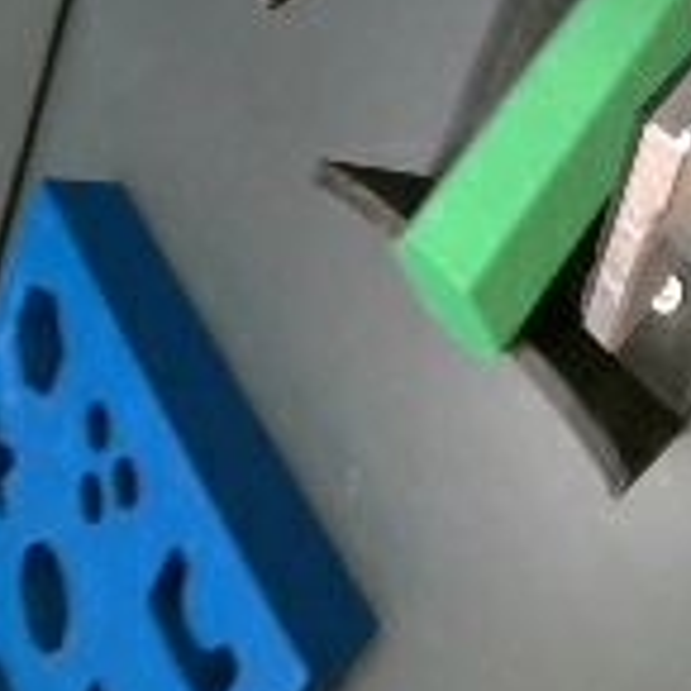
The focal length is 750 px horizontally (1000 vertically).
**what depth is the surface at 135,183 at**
Maybe 0.411 metres.

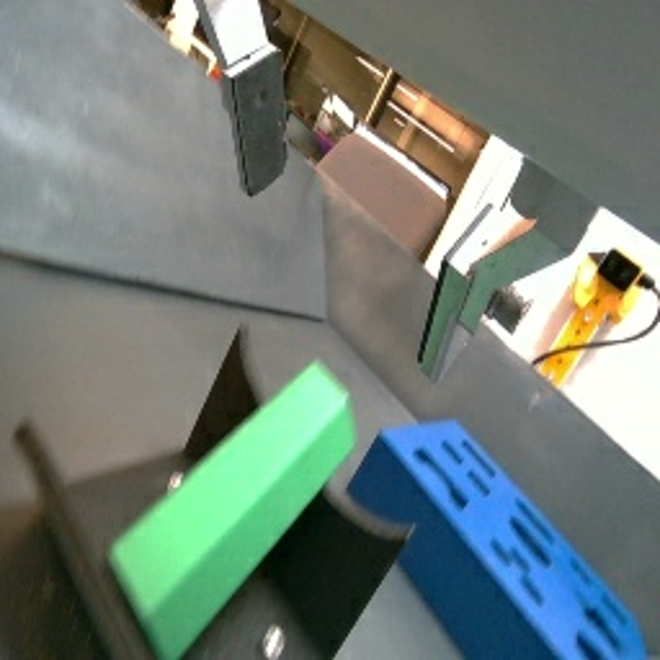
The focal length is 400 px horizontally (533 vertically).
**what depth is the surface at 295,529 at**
Maybe 0.203 metres.

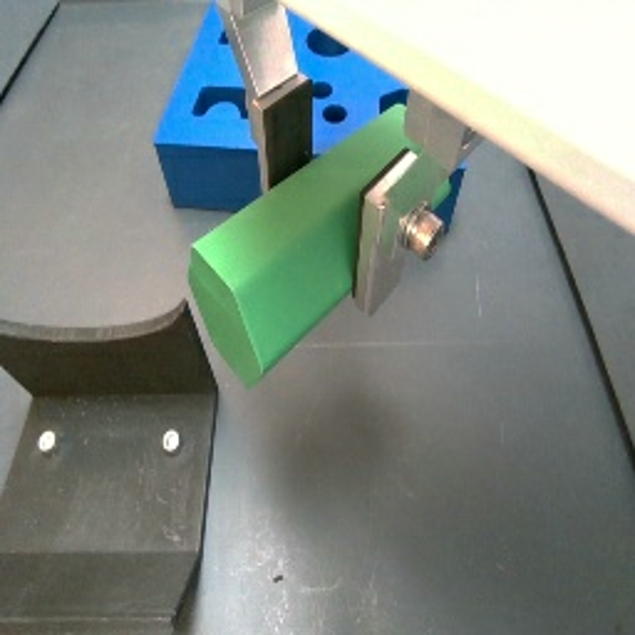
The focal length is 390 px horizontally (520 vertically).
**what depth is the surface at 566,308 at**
Maybe 0.274 metres.

